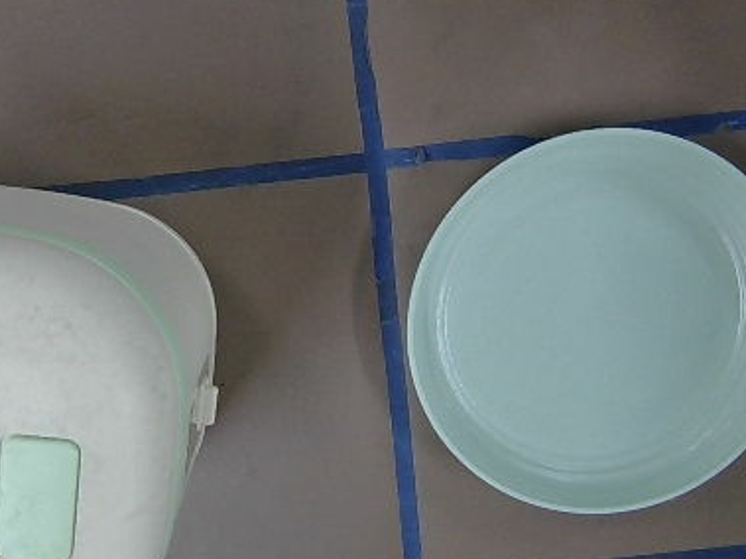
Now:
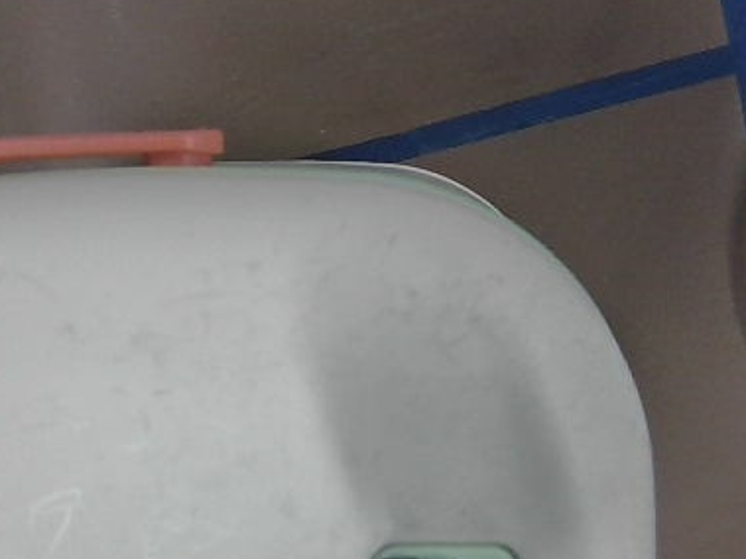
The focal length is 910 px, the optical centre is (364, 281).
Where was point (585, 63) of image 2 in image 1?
[269, 150]
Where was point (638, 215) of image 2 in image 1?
[295, 256]
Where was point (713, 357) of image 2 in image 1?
[336, 357]
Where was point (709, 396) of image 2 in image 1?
[331, 383]
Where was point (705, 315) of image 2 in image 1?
[333, 329]
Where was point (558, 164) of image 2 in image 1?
[245, 214]
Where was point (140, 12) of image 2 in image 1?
out of view
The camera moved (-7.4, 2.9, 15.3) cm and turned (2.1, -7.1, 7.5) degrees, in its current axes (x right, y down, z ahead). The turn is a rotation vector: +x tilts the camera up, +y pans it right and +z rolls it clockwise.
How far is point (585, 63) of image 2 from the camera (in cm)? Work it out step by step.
Same point in image 1: (269, 150)
Lens distortion: small
Corrected for the turn = (269, 150) rotated by (-2.1, 7.1, -7.5) degrees = (368, 191)
Disparity in x = 368 − 585 = -217 px
Pixels from centre = 368 − 364 = 4 px
Depth = (focal length × move right − pixels from centre × move ahead) ÷ disparity = (910 × (-7.4) − 4 × 15.3) ÷ (-217) = (-6734 − 61.2) ÷ (-217) = -6795.2 ÷ (-217) = 31.3 cm
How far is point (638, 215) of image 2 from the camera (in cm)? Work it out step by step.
Same point in image 1: (295, 256)
Lens distortion: small
Corrected for the turn = (295, 256) rotated by (-2.1, 7.1, -7.5) degrees = (407, 291)
Disparity in x = 407 − 638 = -231 px
Pixels from centre = 407 − 364 = 43 px
Depth = (focal length × move right − pixels from centre × move ahead) ÷ disparity = (910 × (-7.4) − 43 × 15.3) ÷ (-231) = (-6734 − 657.9) ÷ (-231) = -7391.9 ÷ (-231) = 32.0 cm
